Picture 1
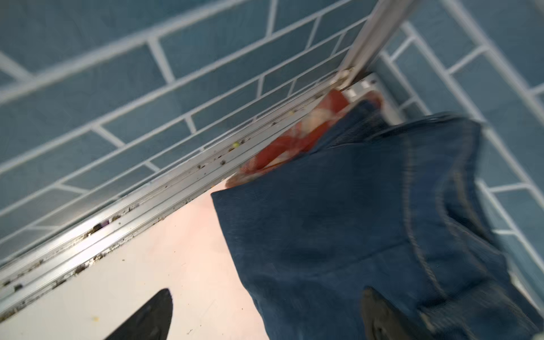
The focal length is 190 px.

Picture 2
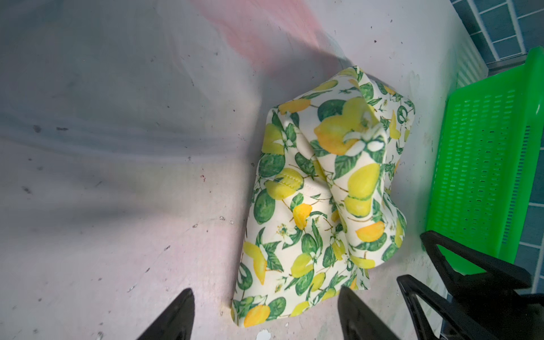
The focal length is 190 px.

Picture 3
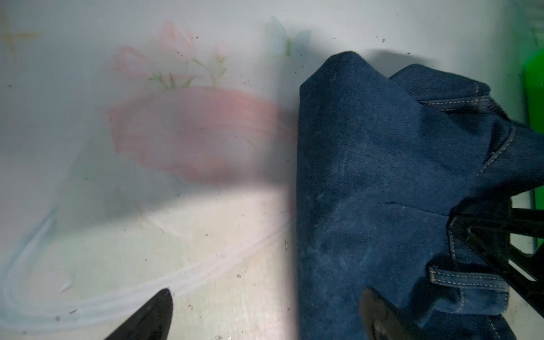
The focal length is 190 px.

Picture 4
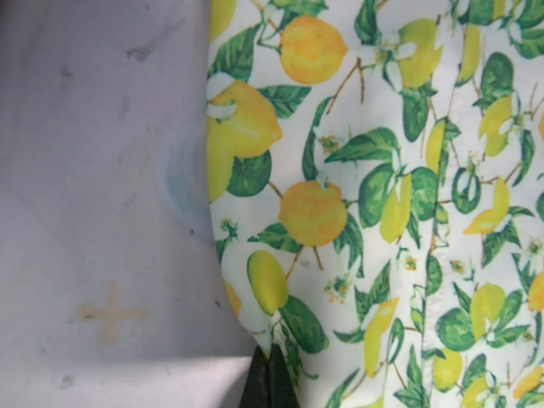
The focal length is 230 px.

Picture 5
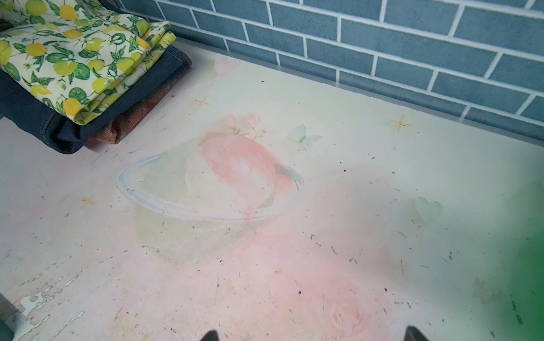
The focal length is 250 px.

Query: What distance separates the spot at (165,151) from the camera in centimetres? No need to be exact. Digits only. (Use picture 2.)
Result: 13
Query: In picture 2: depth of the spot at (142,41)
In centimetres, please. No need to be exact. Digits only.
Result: 11
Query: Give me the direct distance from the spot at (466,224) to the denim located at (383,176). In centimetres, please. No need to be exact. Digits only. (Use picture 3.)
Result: 11
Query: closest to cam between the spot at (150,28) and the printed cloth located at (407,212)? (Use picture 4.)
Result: spot at (150,28)
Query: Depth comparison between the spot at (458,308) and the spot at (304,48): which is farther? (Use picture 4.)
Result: spot at (458,308)
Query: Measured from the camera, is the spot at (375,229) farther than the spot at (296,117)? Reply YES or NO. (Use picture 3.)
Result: NO
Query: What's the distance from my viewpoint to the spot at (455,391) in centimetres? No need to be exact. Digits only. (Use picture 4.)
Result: 12
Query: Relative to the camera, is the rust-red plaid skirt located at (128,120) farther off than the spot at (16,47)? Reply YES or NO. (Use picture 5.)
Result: YES
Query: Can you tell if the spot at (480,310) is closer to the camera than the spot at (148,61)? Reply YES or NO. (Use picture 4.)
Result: NO
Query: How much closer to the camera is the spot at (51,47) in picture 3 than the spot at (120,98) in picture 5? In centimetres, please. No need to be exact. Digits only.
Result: 29
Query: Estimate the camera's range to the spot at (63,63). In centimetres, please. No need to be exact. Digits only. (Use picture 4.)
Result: 7
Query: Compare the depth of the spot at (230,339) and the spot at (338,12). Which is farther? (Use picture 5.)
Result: spot at (338,12)
